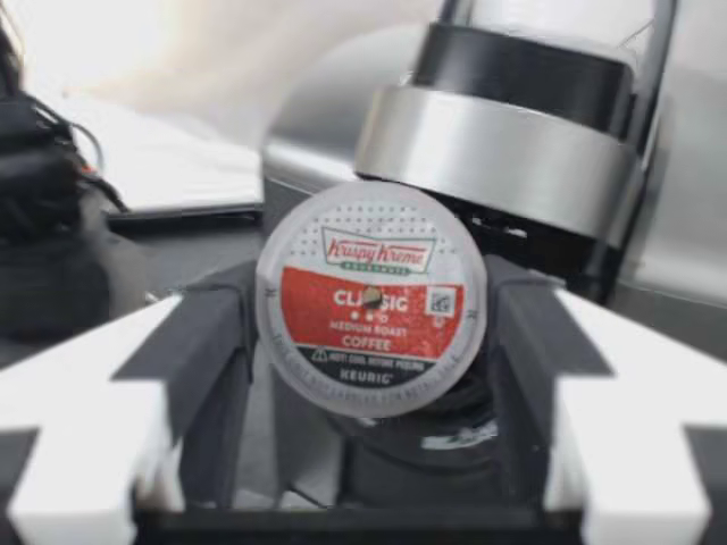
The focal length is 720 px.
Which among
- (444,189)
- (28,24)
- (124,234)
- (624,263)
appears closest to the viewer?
(444,189)

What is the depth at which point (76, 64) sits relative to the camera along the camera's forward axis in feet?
3.058

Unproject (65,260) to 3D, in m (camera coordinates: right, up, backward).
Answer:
(-0.235, 0.018, -0.576)

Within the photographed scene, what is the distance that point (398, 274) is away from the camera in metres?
0.117

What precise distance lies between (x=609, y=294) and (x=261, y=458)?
13.07 inches

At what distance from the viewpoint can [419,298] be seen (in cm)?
11.7

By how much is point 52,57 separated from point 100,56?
0.209ft

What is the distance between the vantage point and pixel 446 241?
0.383ft

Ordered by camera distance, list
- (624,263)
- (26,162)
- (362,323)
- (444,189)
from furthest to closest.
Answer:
1. (26,162)
2. (624,263)
3. (444,189)
4. (362,323)

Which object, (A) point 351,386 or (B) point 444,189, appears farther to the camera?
(B) point 444,189

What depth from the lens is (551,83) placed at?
0.243m

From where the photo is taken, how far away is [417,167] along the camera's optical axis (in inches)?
9.64

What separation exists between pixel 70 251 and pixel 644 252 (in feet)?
1.457

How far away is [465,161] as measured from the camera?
0.240m

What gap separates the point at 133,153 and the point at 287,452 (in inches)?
22.62

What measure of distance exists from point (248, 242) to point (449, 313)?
676 mm

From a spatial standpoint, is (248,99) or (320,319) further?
(248,99)

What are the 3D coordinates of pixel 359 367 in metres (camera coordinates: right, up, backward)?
(0.000, -0.014, -0.118)

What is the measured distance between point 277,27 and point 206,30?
0.089 m

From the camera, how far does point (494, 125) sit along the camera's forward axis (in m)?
0.239

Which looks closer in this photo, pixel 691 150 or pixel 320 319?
pixel 320 319

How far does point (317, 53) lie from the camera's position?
90.3 centimetres

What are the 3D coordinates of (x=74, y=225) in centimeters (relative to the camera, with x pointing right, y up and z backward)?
(-23.5, 4.8, -59.5)
